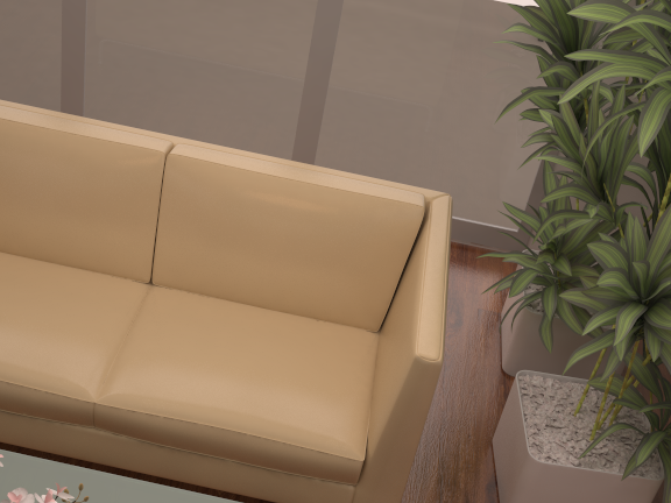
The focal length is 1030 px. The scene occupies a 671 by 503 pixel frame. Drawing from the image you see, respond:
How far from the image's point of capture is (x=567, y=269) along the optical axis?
3313 millimetres

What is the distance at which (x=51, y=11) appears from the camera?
420 centimetres

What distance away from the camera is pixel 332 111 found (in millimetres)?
4293

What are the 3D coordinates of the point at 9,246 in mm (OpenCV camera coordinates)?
(-1041, -17, 3260)

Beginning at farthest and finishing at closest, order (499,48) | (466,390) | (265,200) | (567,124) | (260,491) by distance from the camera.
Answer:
(499,48), (466,390), (265,200), (260,491), (567,124)

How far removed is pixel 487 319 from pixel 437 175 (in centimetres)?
67

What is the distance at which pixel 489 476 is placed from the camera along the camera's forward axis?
11.1ft

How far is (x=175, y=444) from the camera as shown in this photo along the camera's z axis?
9.33ft

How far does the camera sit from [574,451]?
3.15 meters

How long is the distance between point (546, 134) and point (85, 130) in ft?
5.25

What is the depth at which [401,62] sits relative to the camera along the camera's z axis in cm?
414

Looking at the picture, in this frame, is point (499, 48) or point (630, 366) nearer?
point (630, 366)

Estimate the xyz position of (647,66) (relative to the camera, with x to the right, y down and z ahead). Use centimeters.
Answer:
(71, -42, 241)

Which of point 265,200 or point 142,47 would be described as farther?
point 142,47

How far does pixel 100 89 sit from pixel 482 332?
6.22ft

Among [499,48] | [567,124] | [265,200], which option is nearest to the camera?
[567,124]

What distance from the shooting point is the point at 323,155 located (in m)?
4.41

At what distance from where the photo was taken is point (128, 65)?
4292mm

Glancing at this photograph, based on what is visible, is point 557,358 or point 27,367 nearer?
point 27,367

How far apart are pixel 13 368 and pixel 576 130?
165 cm

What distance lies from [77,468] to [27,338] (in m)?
0.67

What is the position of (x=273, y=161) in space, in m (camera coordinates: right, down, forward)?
(-0.20, -0.28, 3.26)

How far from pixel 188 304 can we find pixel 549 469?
47.8 inches
